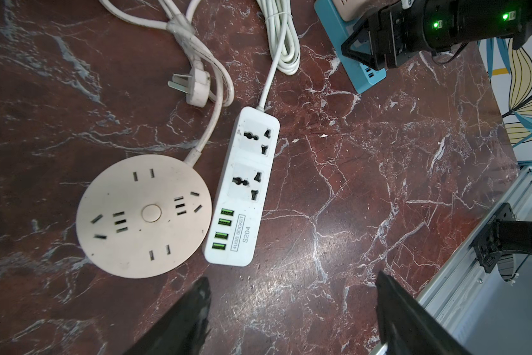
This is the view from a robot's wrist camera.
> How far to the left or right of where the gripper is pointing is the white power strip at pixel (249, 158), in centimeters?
Left: 4.9 cm
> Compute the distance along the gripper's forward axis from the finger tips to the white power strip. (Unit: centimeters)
Roughly 15.1 cm
